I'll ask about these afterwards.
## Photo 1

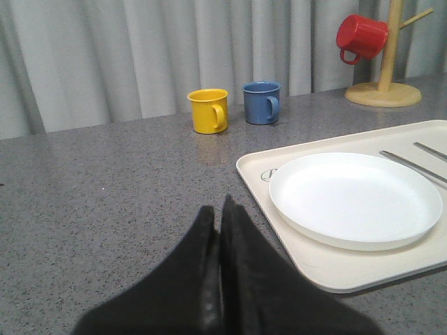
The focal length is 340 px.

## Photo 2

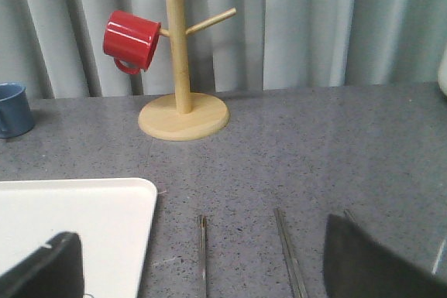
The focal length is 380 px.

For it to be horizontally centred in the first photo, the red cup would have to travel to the left.
